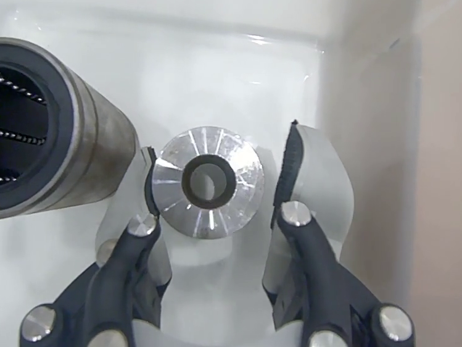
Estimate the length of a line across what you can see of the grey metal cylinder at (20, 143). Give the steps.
Real size ≈ 5.2 cm
Endpoints: (3, 37), (32, 212)
Apparent size = √((32 − 3)² + (212 − 37)²) = 177 px
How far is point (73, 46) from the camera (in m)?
0.154
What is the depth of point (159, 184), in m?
0.099
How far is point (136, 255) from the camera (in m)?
0.079
